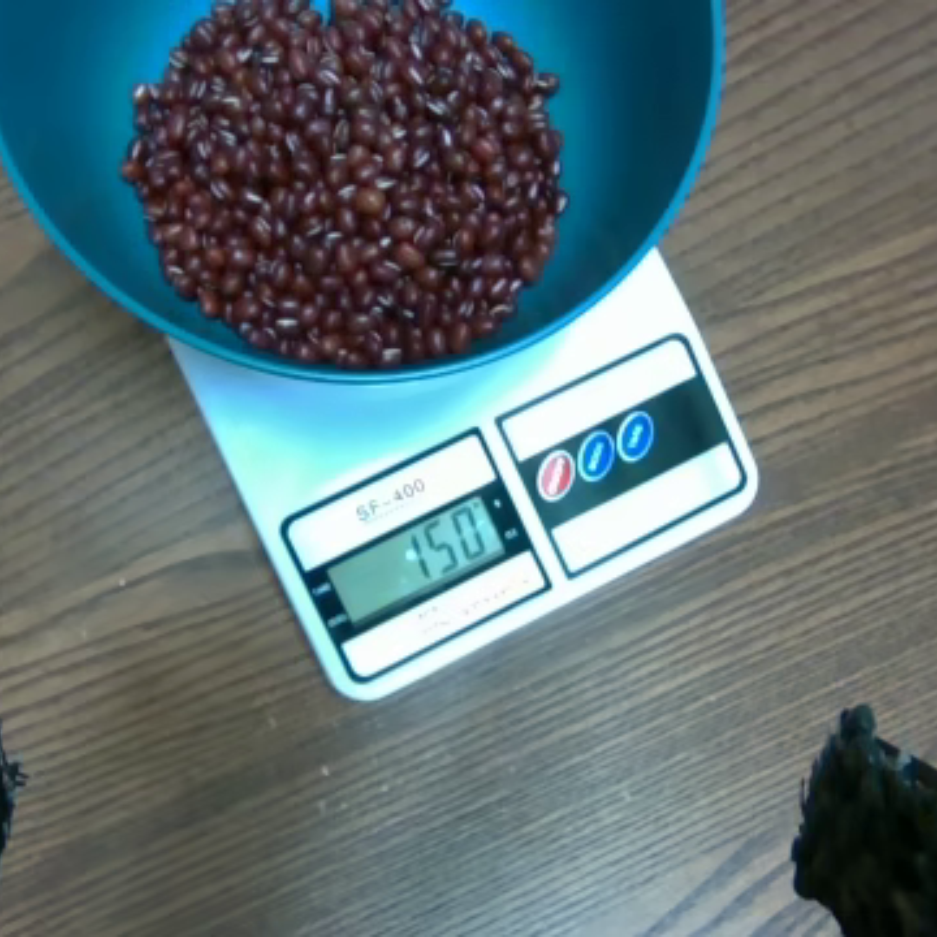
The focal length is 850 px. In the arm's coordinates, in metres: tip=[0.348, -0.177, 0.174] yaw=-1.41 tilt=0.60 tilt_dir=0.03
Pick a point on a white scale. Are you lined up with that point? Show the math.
White scale: pixel (467, 493)
Where the gripper would land if lowered straight down: (371, 655)
Offset right in the picture ≈ 0.028 m
Offset up in the picture ≈ 0.049 m
Picture right, in the arm's axes = (cos(yaw), sin(yaw)) = (cos(-1.41), sin(-1.41)) = (0.160, -0.987)
Picture up, in the arm's axes = (-sin(yaw), cos(yaw)) = (0.987, 0.160)
Move = offset right × picture right + offset up × picture up = 0.028 × (0.160, -0.987) + 0.049 × (0.987, 0.160) = (0.053, -0.020) m
Target = tip + move = (0.348, -0.177) + (0.053, -0.020) = (0.401, -0.197) m
Length of the move = √(0.053² + (-0.020)²) = 0.057 m
Lined up (within 0.02 m)? 0.057 ≥ 0.02, so no
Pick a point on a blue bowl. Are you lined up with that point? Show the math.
Blue bowl: pixel (63, 53)
Where the gripper would land if lowered straight down: (371, 655)
Offset right in the picture ≈ -0.082 m
Offset up in the picture ≈ 0.152 m
Picture right, in the arm's axes = (cos(yaw), sin(yaw)) = (cos(-1.41), sin(-1.41)) = (0.160, -0.987)
Picture up, in the arm's axes = (-sin(yaw), cos(yaw)) = (0.987, 0.160)
Move = offset right × picture right + offset up × picture up = -0.082 × (0.160, -0.987) + 0.152 × (0.987, 0.160) = (0.137, 0.105) m
Target = tip + move = (0.348, -0.177) + (0.137, 0.105) = (0.485, -0.072) m
Length of the move = √(0.137² + 0.105²) = 0.173 m
Lined up (within 0.02 m)? 0.173 ≥ 0.02, so no
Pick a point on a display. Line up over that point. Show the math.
Display: pixel (433, 550)
Where the gripper would land if lowered straight down: (371, 655)
Offset right in the picture ≈ 0.018 m
Offset up in the picture ≈ 0.031 m
Picture right, in the arm's axes = (cos(yaw), sin(yaw)) = (cos(-1.41), sin(-1.41)) = (0.160, -0.987)
Picture up, in the arm's axes = (-sin(yaw), cos(yaw)) = (0.987, 0.160)
Move = offset right × picture right + offset up × picture up = 0.018 × (0.160, -0.987) + 0.031 × (0.987, 0.160) = (0.033, -0.013) m
Target = tip + move = (0.348, -0.177) + (0.033, -0.013) = (0.381, -0.190) m
Length of the move = √(0.033² + (-0.013)²) = 0.035 m
Lined up already (within 0.02 m)? 0.035 ≥ 0.02, so no
